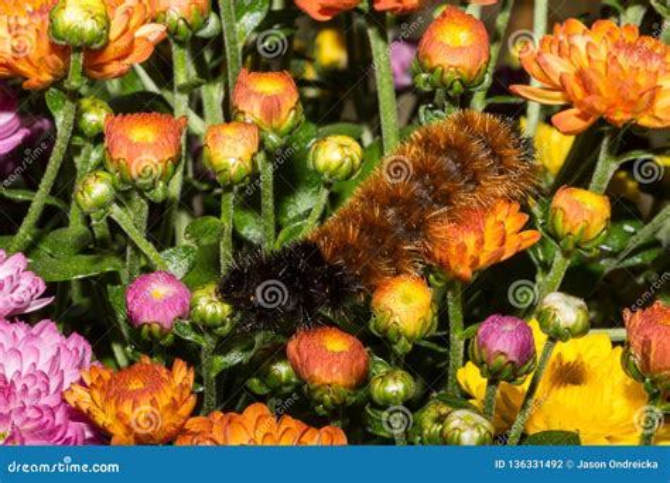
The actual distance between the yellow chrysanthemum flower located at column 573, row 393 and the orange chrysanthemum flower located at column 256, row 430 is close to 50 millimeters.
